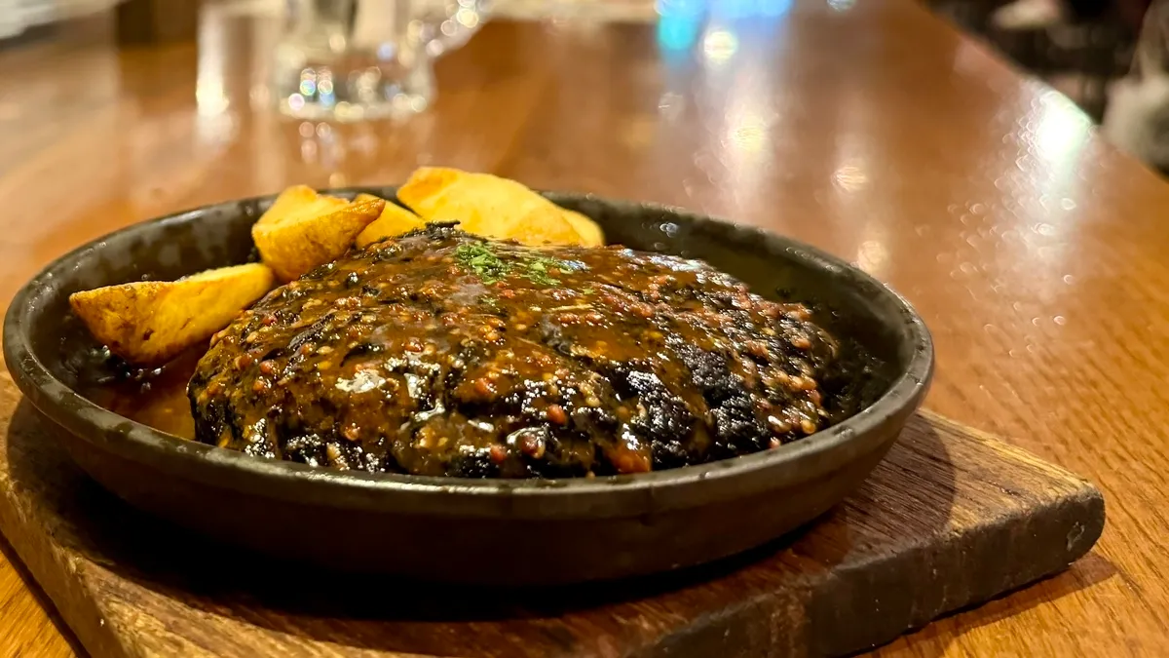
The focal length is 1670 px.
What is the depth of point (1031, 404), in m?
0.459
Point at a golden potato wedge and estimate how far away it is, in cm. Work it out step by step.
Pixel: (169, 310)
Opposite edges: (90, 329), (273, 285)
Apparent size = sqrt((273 - 90)**2 + (329 - 285)**2) = 188 px
Real size ~ 4.4 cm
Distance = focal length * real size / apparent size = 1670 * 4.4 / 188 = 39.1 cm
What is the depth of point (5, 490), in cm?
35.7
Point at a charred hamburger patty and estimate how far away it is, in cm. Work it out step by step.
Pixel: (510, 361)
Opposite edges: (198, 370), (834, 361)
Apparent size = sqrt((834 - 198)**2 + (370 - 361)**2) = 636 px
Real size ~ 13.0 cm
Distance = focal length * real size / apparent size = 1670 * 13.0 / 636 = 34.1 cm
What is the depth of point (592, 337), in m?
0.346
